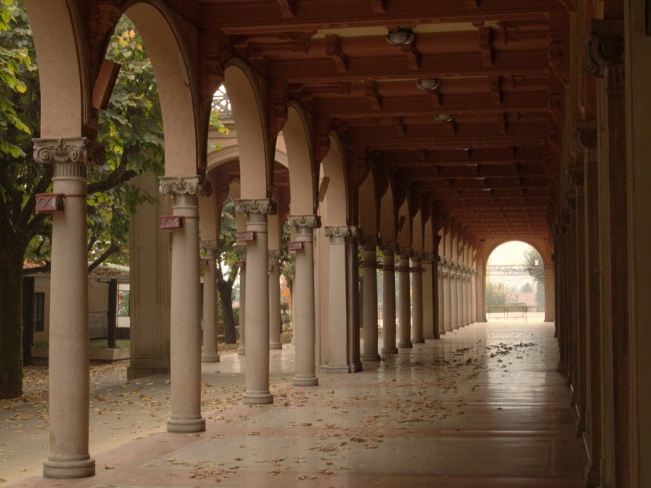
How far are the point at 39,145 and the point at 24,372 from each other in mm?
17652

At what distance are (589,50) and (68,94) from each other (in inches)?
235

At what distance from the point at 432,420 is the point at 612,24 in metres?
8.98

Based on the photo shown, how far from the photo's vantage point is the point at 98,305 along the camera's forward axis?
113 ft

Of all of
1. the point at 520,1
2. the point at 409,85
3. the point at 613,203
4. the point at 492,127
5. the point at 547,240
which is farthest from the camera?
the point at 547,240

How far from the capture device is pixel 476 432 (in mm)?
12098

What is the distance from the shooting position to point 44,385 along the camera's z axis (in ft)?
71.0

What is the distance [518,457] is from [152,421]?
247 inches

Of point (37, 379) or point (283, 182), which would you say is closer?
point (37, 379)

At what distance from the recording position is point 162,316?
22510mm

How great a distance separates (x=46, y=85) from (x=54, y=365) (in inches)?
107

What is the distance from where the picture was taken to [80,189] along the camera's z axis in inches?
375

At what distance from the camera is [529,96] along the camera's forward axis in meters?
18.0

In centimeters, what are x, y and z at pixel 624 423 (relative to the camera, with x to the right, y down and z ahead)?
(160, 96, 525)

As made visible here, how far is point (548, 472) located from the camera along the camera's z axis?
927 cm

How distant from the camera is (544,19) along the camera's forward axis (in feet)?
43.4

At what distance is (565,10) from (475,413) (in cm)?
571

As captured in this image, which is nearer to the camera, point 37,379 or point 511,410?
point 511,410

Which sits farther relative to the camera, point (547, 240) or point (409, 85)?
point (547, 240)

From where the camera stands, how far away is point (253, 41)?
14497 millimetres

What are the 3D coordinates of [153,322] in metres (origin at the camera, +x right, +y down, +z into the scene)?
(-3.92, 1.79, 22.47)

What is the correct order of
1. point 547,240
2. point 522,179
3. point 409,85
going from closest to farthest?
1. point 409,85
2. point 522,179
3. point 547,240

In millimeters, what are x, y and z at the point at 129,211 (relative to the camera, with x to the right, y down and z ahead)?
(-4021, -667, 20216)
